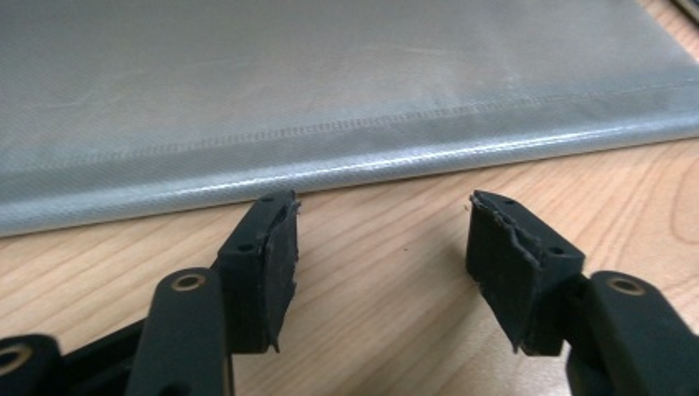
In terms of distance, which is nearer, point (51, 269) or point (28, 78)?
point (51, 269)

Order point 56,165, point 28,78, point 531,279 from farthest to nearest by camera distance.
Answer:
point 28,78 → point 56,165 → point 531,279

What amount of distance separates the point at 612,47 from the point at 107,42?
225 millimetres

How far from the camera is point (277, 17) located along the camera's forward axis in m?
0.166

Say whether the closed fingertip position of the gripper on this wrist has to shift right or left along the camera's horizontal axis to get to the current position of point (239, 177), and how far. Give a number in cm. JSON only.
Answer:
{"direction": "left", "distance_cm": 4.7}

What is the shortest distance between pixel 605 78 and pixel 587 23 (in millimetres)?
37

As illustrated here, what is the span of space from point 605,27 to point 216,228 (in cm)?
19.2

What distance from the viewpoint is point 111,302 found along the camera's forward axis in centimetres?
10.2

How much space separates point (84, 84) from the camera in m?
0.145

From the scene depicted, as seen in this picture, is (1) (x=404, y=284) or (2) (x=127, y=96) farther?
(2) (x=127, y=96)

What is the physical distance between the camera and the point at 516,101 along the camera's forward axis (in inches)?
5.57

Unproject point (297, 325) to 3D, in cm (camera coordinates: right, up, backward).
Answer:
(-1.5, -3.5, -9.9)

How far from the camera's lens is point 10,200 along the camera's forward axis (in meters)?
0.118

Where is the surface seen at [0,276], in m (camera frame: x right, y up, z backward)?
(-0.103, -0.023, -0.106)

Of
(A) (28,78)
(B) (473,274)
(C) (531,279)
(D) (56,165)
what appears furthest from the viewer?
(A) (28,78)

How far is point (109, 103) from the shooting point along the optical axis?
0.140 meters

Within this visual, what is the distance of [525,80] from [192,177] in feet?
0.446

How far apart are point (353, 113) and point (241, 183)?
5.0 centimetres

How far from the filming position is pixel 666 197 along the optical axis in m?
0.120

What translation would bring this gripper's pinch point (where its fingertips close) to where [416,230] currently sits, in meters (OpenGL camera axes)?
(0.012, -0.003, -0.001)

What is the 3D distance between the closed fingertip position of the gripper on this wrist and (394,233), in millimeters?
6

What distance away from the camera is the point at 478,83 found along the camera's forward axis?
0.481 ft

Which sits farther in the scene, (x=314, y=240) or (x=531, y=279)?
(x=314, y=240)

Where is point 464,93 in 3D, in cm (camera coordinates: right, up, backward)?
(4.6, 4.2, -14.4)

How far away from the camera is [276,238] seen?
0.076 meters

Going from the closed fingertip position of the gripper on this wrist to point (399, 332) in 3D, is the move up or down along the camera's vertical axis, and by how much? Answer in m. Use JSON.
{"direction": "down", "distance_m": 0.030}

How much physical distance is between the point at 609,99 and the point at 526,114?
37 mm
